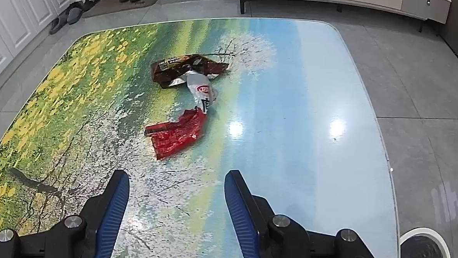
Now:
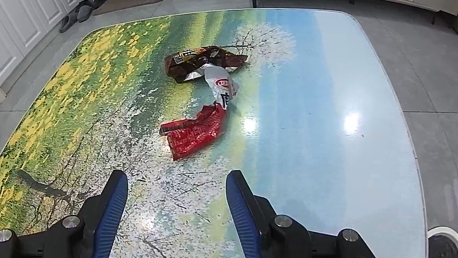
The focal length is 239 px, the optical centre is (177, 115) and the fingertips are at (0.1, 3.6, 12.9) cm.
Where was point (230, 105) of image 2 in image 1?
[210, 110]
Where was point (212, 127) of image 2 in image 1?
[193, 130]
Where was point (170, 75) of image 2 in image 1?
[155, 81]
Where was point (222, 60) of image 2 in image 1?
[204, 68]
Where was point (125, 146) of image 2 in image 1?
[112, 146]
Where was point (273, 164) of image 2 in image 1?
[248, 164]
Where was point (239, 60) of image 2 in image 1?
[220, 68]
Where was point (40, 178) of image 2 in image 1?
[32, 176]
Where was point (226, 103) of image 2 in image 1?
[206, 108]
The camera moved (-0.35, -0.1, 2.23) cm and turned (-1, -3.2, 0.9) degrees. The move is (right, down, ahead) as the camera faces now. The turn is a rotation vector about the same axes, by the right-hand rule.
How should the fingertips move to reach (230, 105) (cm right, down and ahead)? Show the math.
In image 1: (210, 110)
Lens distortion: small
Without the rotation = (210, 110) rotated by (1, 3.2, -0.9) degrees = (224, 105)
Shift in x = 224 - 230 = -6 px, too small to triangulate
Depth by eye: about 26.8 cm
Right of the camera: about 6.1 cm
Down from the camera: about -1.2 cm
From the fingertips = (right, down, depth) - fingertips = (6.1, -1.2, 26.8) - (0.1, 3.6, 12.9) = (6.0, -4.8, 13.9) cm
Is that point where the fingertips would close? no
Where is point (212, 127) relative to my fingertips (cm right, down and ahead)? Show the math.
In image 1: (193, 130)
Lens distortion: small
Without the rotation = (193, 130) rotated by (1, 3.2, -0.9) degrees = (207, 126)
Shift in x = 207 - 212 = -5 px, too small to triangulate
Depth by eye: about 24.0 cm
Right of the camera = (x - centre x) * depth / focal length = (212 - 177) * 24.0 / 239 = 3.5 cm
Down from the camera = (y - centre y) * depth / focal length = (127 - 115) * 24.0 / 239 = 1.2 cm
From the fingertips = (right, down, depth) - fingertips = (3.5, 1.2, 24.0) - (0.1, 3.6, 12.9) = (3.4, -2.4, 11.1) cm
Is that point where the fingertips would close? no
